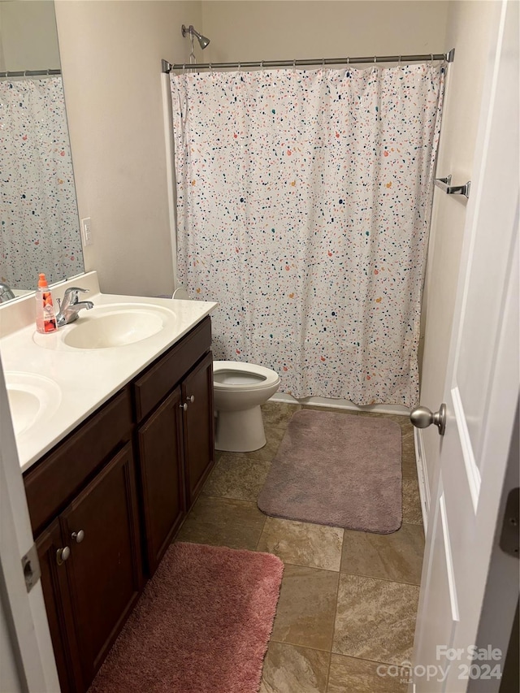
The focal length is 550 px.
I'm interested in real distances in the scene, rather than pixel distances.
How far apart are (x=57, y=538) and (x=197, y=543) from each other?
96 centimetres

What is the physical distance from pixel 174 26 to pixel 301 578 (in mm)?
2725

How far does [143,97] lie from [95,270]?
949mm

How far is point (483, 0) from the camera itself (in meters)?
1.67

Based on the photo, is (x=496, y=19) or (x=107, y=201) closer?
(x=496, y=19)

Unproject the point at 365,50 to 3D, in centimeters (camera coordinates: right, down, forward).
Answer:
(58, -164, 305)

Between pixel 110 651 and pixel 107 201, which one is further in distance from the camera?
pixel 107 201

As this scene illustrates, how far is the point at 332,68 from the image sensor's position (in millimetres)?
2957

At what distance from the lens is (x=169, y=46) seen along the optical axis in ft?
9.37

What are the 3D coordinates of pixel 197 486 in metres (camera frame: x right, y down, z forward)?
(-0.26, 0.57, 2.25)

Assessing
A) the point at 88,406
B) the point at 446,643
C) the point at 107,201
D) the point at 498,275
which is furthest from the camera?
the point at 107,201

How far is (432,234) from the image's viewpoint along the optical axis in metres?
2.84

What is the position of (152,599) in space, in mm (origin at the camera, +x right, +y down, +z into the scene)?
(-364, 854, 1861)

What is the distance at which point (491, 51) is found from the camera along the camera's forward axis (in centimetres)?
94

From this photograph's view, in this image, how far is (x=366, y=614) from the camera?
182cm

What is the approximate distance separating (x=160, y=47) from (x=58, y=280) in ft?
4.69

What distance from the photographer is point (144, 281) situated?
2.79m

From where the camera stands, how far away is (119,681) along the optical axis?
1.57 meters

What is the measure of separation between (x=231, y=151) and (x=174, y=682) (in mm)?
2429

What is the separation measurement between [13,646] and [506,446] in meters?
0.65

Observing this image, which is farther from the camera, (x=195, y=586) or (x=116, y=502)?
(x=195, y=586)

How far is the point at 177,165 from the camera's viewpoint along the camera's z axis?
9.86 feet

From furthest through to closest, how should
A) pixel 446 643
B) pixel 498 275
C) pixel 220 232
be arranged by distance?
pixel 220 232, pixel 446 643, pixel 498 275
